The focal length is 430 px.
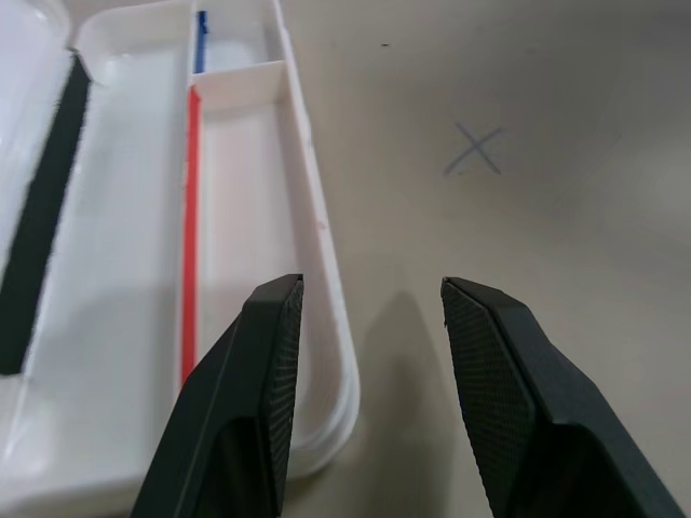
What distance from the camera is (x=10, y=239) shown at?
11.3 centimetres

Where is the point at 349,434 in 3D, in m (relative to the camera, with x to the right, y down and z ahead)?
(0.001, 0.038, 0.092)

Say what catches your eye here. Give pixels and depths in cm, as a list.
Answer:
- tray [129, 270]: 13.1 cm

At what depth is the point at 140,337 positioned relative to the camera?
0.386 feet

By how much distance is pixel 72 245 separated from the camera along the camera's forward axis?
13.1 cm

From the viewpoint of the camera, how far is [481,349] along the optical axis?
78mm

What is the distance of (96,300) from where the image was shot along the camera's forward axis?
0.410 feet

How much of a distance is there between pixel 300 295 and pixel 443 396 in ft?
0.136

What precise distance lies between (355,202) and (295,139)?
31 millimetres

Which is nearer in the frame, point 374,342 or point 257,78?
point 374,342

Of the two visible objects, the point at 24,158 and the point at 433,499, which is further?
the point at 24,158

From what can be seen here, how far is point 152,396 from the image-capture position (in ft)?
0.355

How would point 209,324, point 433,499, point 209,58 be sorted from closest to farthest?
point 433,499, point 209,324, point 209,58

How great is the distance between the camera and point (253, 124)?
0.162 m

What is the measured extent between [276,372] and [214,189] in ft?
0.309

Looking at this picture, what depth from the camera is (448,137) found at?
0.152 m

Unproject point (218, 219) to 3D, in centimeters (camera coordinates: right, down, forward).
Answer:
(-4.0, -1.3, 13.4)

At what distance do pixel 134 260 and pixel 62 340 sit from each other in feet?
0.101
